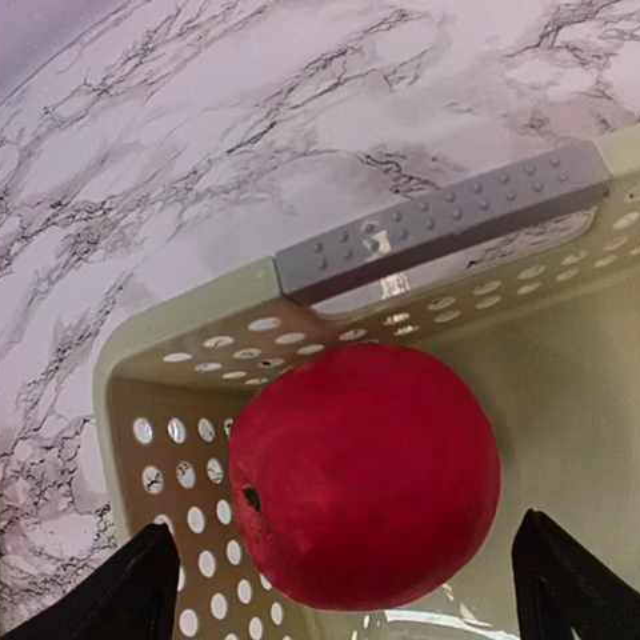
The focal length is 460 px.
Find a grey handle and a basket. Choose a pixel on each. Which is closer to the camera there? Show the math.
Grey handle: at (531, 192), depth ~ 9.0 cm
Basket: at (588, 279), depth ~ 14.9 cm
Depths: 9.0 < 14.9
Answer: grey handle
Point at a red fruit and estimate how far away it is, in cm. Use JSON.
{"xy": [366, 466], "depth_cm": 10.4}
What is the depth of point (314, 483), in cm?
10.3
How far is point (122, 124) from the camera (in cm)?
26.4
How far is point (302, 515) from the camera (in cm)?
10.2
